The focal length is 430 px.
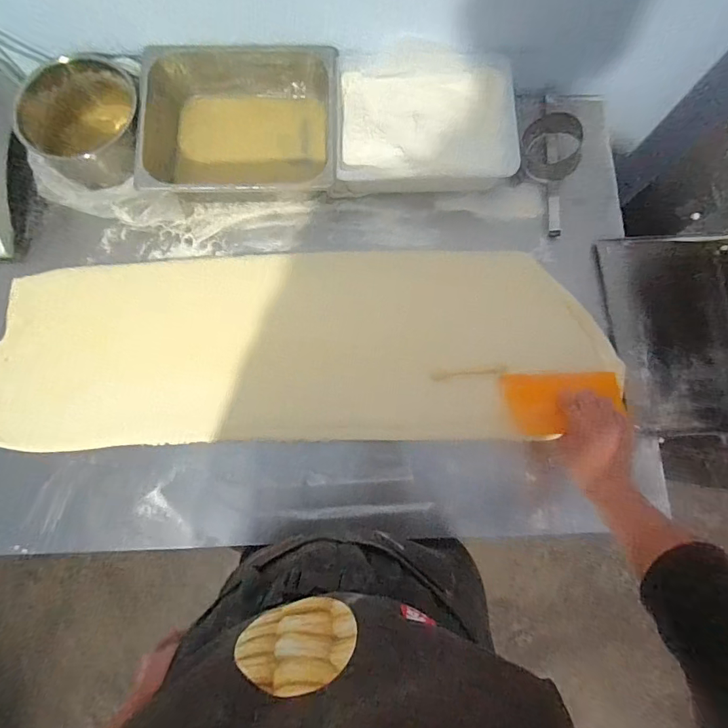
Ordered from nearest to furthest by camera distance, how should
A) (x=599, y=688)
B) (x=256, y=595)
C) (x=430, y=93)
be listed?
(x=256, y=595)
(x=430, y=93)
(x=599, y=688)

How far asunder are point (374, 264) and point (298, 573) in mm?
487

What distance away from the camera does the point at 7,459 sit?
765mm

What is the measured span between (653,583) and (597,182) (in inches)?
26.66

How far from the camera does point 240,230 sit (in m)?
0.79

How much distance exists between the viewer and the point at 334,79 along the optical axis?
0.70 meters

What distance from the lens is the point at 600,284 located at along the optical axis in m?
0.76

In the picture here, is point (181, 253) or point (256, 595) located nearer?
point (256, 595)

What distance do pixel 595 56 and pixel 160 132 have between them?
79.0cm

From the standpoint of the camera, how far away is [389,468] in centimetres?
72.6

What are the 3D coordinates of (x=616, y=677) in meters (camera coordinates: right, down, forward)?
(0.735, 0.906, 1.300)

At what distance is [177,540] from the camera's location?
716 mm

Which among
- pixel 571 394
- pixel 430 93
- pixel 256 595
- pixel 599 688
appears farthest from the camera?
pixel 599 688

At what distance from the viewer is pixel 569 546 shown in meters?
1.44

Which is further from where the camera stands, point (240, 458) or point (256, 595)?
point (240, 458)

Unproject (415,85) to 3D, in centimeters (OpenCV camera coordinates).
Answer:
(9.2, -49.2, 73.2)

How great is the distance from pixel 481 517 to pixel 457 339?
289 millimetres

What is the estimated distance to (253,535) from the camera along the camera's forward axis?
0.72m

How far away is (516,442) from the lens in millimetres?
711

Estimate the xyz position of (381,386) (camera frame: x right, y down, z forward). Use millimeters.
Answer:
(30, 37, 731)

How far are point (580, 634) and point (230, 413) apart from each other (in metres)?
1.32

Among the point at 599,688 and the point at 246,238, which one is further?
the point at 599,688

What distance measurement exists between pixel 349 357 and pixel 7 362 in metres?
0.58
